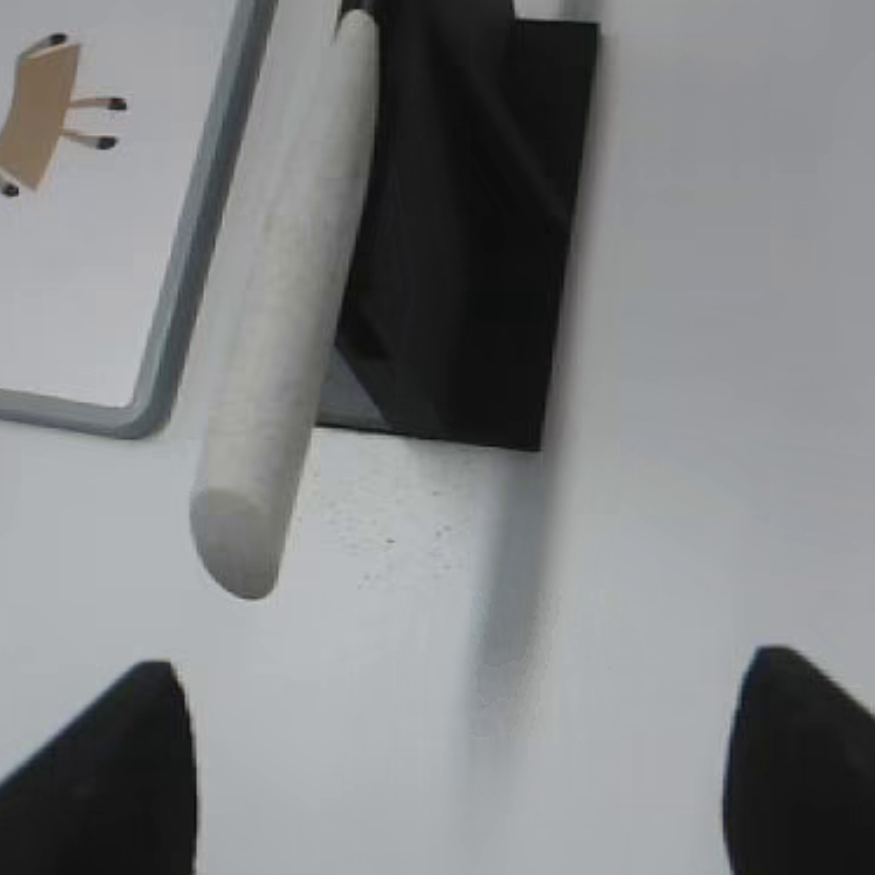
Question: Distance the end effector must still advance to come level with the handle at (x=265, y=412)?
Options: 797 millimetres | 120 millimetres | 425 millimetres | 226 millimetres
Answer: 120 millimetres

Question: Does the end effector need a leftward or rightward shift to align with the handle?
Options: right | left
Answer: left

